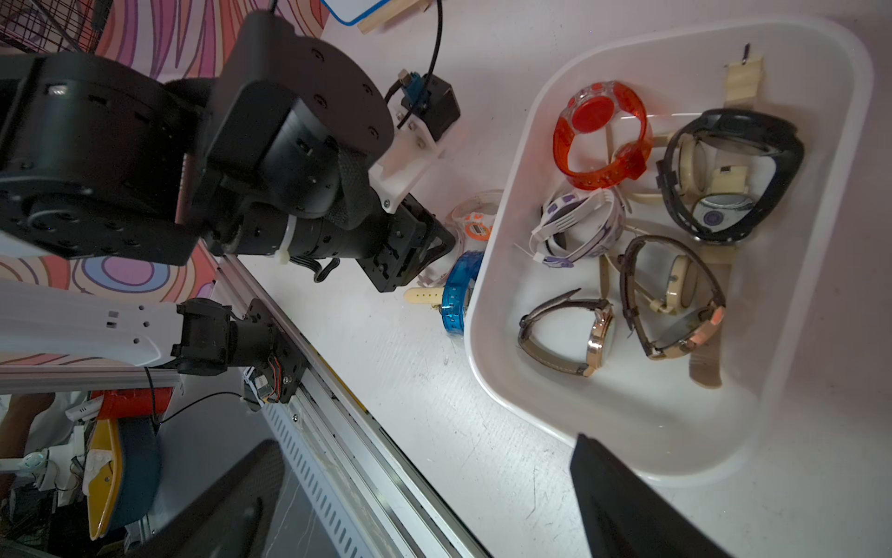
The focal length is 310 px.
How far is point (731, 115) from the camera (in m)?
0.179
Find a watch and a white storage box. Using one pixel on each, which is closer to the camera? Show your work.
Watch: pixel (602, 99), depth: about 24.2 cm
White storage box: pixel (685, 433), depth: about 19.4 cm
Comparison: 19.4 < 24.2
Closer: white storage box
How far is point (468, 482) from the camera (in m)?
0.282
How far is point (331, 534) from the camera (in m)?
0.357
